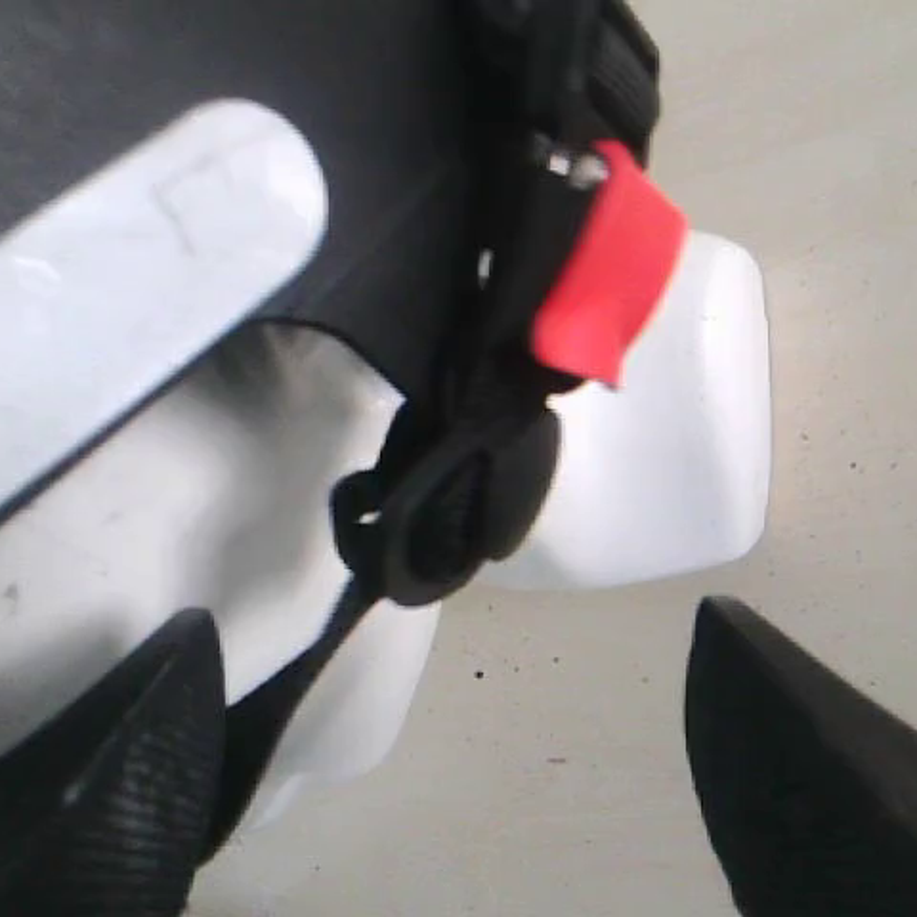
In the left-right direction, the red buckle at pixel [600, 304] is displaced from the claw by 1.9 centimeters right.
By my estimate, the red buckle at pixel [600, 304] is 11.8 centimeters from the camera.
Seen from the wrist camera, the red buckle at pixel [600, 304] sits off the gripper axis vertically, at 4.4 centimeters up.
